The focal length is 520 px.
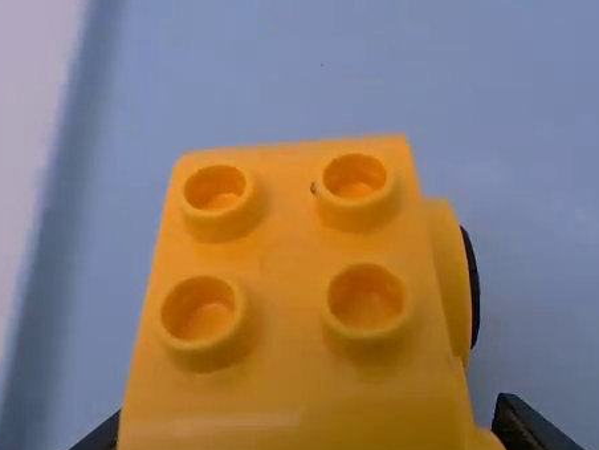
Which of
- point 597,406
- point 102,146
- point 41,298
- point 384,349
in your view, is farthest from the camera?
point 102,146

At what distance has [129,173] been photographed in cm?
15.0

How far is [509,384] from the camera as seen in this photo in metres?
0.116

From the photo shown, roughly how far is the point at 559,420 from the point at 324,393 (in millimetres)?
79

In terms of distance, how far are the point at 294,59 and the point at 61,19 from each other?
0.280 ft

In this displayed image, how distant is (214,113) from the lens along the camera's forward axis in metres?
0.159

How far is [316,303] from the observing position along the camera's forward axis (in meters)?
0.067

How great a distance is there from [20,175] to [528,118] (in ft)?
0.490

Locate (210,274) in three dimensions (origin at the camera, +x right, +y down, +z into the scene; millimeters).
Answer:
(-12, 6, 68)

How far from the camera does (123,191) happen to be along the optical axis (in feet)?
0.481

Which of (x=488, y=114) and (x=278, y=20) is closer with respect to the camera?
(x=488, y=114)

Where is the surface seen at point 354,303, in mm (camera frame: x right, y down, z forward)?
(7, 10, 68)

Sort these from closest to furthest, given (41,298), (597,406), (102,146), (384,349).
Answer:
(384,349)
(597,406)
(41,298)
(102,146)

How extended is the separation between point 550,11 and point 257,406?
0.172 meters

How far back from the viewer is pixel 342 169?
7.9 cm

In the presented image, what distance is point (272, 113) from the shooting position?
0.516ft

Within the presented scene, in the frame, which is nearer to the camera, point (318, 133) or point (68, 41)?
point (318, 133)

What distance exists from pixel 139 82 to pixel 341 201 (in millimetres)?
117

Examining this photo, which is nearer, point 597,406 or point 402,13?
point 597,406

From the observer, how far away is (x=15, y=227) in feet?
0.474

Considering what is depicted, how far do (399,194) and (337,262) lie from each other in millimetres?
15

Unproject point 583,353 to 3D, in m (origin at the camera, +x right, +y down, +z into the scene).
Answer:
(0.067, 0.030, 0.118)

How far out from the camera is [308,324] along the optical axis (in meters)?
0.066
